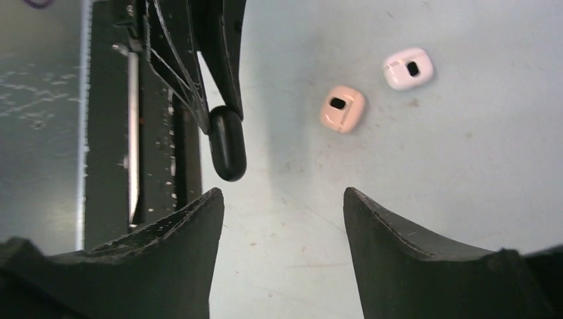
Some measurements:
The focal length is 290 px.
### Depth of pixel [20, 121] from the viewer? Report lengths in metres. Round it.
Approximately 0.39 metres

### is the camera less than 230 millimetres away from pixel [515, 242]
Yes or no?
No

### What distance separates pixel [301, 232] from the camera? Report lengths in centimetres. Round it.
Approximately 33 centimetres

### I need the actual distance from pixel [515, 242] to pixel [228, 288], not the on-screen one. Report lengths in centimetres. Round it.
Approximately 32 centimetres

